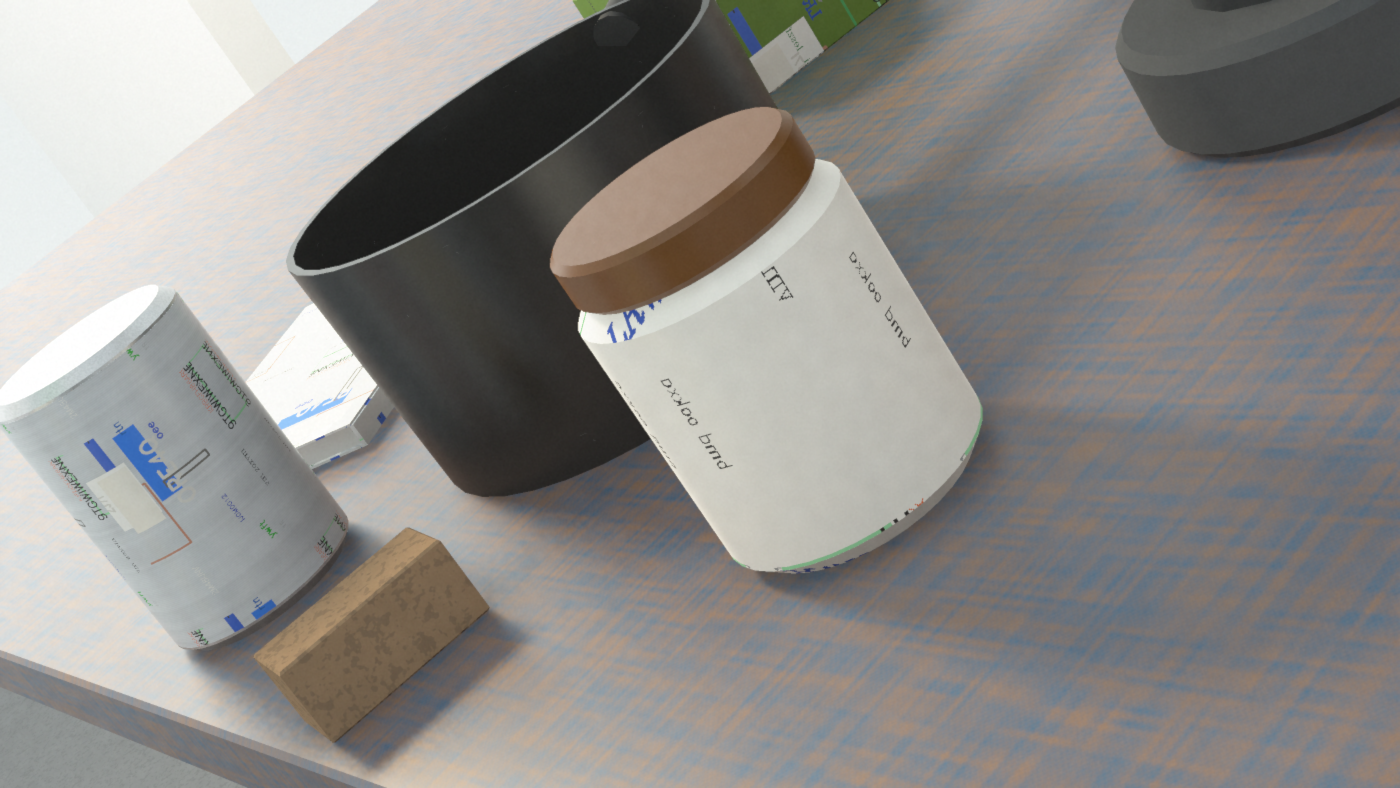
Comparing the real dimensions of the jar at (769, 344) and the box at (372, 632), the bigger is the jar.
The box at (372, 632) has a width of 36 mm.
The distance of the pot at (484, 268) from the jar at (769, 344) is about 170 mm.
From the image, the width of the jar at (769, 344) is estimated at 75 mm.
